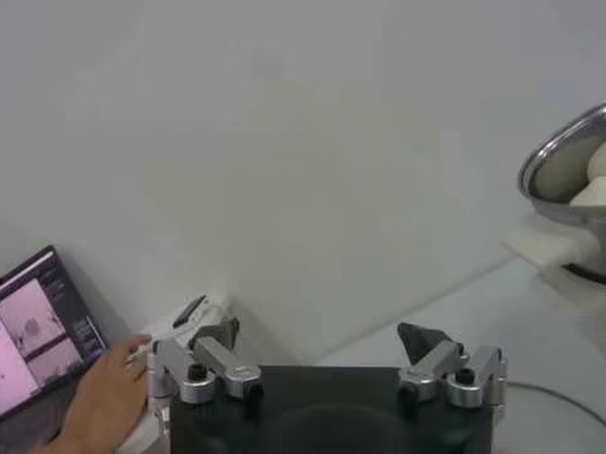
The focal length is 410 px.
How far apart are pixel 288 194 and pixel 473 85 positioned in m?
0.33

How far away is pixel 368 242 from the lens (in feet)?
2.29

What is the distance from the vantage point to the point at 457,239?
681mm

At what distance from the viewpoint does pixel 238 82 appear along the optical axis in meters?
0.66

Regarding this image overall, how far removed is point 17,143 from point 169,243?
32.5 cm

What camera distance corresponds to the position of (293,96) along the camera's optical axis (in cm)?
65.3

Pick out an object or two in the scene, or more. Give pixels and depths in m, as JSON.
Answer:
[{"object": "laptop", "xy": [14, 333], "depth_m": 0.794}]

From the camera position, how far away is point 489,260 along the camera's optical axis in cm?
68.2

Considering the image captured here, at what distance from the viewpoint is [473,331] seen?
589 millimetres

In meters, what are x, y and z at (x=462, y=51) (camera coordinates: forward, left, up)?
(0.608, -0.237, 0.262)

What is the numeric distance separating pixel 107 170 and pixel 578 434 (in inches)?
29.77

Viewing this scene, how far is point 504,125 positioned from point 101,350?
80.6 cm

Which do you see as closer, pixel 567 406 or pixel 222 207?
pixel 567 406

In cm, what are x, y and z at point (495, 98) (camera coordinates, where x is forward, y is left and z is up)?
(62.1, -29.4, 19.6)

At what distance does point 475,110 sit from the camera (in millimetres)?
628

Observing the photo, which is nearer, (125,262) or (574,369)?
(574,369)

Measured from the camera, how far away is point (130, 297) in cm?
78.5

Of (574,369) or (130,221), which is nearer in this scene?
(574,369)
